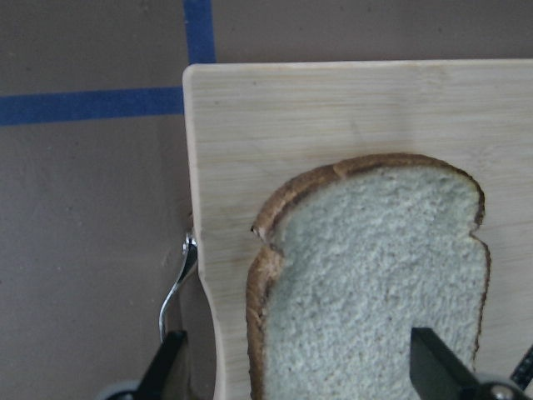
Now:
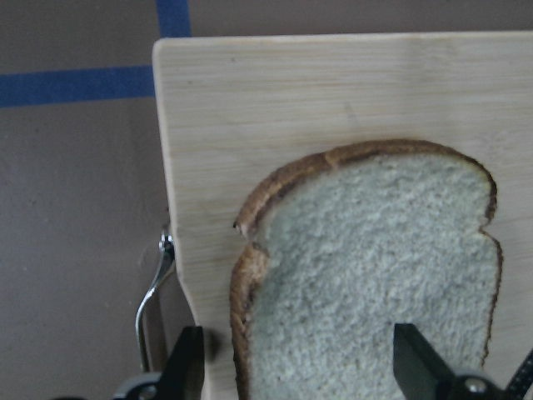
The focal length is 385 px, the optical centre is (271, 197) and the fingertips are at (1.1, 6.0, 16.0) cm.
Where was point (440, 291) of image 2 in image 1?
[435, 289]
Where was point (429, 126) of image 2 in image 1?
[424, 141]
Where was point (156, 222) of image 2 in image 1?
[179, 225]
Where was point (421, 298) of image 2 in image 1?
[418, 296]
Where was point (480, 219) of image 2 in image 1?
[470, 225]
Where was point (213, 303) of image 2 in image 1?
[231, 300]
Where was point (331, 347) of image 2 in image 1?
[337, 340]
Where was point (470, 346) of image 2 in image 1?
[463, 340]
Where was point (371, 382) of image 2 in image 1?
[373, 374]
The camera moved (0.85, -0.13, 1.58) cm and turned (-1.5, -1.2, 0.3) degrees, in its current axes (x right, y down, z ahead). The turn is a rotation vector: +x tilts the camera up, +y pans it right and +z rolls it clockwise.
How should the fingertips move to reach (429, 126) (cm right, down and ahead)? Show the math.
Same point in image 1: (424, 141)
Lens distortion: small
Without the rotation = (424, 141) rotated by (1.5, 1.2, -0.3) degrees = (434, 129)
Parallax in x = 434 − 429 = 5 px, too small to triangulate
Estimated depth ≈ 14.1 cm
Right of the camera = (x − centre x) × depth / focal length = (429 − 271) × 14.1 / 385 = 5.8 cm
Down from the camera = (y − centre y) × depth / focal length = (126 − 197) × 14.1 / 385 = -2.6 cm
From the fingertips = (right, down, depth) − fingertips = (5.8, -2.6, 14.1) − (1.1, 6.0, 16.0) = (4.7, -8.6, -1.9) cm
Between the fingers? no
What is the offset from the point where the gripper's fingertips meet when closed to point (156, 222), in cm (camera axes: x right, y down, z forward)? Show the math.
Same point in image 1: (179, 225)
Lens distortion: small
Without the rotation = (179, 225) rotated by (1.5, 1.2, -0.3) degrees = (188, 215)
Parallax in x = 188 − 156 = 32 px
Pixels from centre = 188 − 271 = -83 px
Depth = (focal length × move right − pixels from centre × move ahead) / parallax = (385 × 0.85 − (-83) × 1.58) / 32 = (327.25 − (-131.14)) / 32 = 458.39 / 32 = 14.3 cm
Right of the camera = (x − centre x) × depth / focal length = (156 − 271) × 14.3 / 385 = -4.3 cm
Down from the camera = (y − centre y) × depth / focal length = (222 − 197) × 14.3 / 385 = 0.9 cm
From the fingertips = (right, down, depth) − fingertips = (-4.3, 0.9, 14.3) − (1.1, 6.0, 16.0) = (-5.4, -5.1, -1.7) cm
Between the fingers? no
